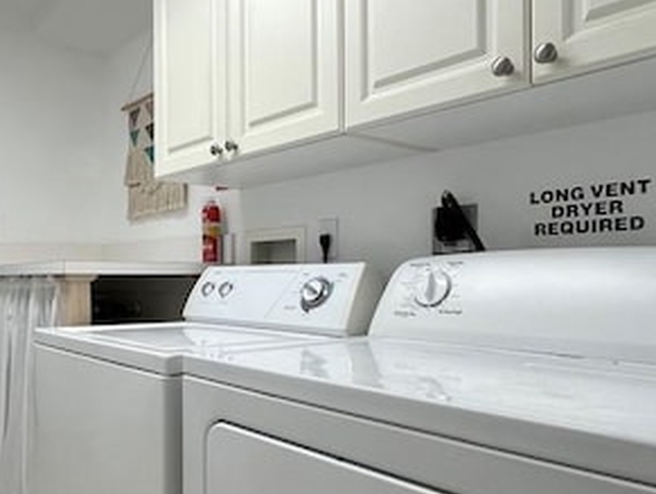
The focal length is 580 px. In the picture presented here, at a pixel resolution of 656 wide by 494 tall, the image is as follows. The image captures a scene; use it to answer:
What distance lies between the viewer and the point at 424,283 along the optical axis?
1296 mm

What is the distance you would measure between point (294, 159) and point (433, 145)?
0.36 metres

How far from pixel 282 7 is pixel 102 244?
174 cm

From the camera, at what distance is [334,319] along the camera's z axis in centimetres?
138

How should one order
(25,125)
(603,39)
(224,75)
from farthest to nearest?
(25,125) > (224,75) > (603,39)

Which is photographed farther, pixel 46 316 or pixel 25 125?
pixel 25 125

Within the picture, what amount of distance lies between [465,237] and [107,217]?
6.27 feet

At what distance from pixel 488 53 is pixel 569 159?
0.35 metres

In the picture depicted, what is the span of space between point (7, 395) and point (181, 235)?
3.02 feet

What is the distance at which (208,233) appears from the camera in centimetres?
207

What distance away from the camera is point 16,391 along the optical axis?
6.13ft

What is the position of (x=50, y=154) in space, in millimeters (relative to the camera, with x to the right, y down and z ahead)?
(-1375, -455, 2641)

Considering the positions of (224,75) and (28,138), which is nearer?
(224,75)

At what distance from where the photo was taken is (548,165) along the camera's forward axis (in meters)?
1.37

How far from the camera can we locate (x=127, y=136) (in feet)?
8.66

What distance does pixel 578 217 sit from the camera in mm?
1328

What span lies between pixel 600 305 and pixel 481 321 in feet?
0.65

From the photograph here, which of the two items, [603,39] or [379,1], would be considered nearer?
[603,39]

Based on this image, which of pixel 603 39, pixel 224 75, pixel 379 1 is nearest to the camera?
pixel 603 39

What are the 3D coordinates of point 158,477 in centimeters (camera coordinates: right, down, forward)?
(-30, 41, 96)

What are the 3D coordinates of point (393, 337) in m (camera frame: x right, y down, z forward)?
(0.12, 0.20, 1.28)

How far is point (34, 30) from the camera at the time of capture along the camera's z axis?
101 inches

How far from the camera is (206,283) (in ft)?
5.83
